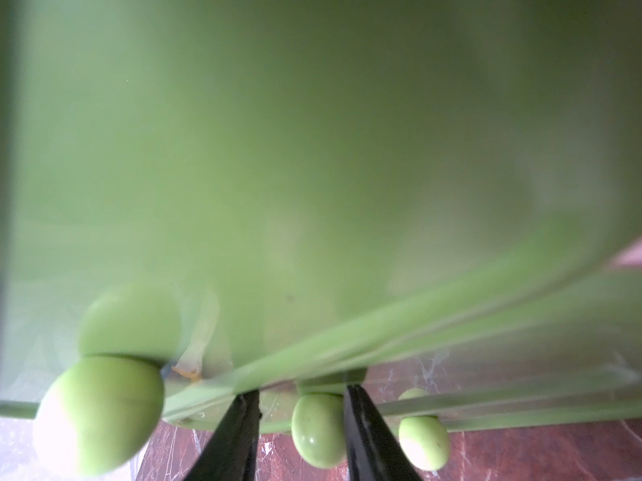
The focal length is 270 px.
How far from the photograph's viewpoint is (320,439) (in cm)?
9.3

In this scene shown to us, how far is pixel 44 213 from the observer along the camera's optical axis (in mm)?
36

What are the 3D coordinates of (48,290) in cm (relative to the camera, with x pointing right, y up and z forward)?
(-4.8, -0.8, 4.4)

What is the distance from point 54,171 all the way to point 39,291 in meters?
0.03

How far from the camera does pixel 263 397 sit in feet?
0.32

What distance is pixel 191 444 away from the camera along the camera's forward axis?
1.234 feet

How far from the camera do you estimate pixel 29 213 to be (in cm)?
3.6

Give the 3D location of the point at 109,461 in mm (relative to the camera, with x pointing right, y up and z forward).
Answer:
(-46, -45, 55)

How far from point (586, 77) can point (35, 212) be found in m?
0.07

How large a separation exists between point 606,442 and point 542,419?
0.070 ft

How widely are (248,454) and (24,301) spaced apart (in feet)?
0.21

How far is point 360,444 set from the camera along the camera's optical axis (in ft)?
0.24

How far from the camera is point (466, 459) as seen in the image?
0.527ft

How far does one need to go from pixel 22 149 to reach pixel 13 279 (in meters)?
0.02

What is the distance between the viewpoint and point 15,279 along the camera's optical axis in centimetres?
4.2

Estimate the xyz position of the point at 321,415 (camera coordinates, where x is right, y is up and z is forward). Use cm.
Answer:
(0.0, -5.7, 9.4)

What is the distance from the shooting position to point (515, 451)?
0.15 m
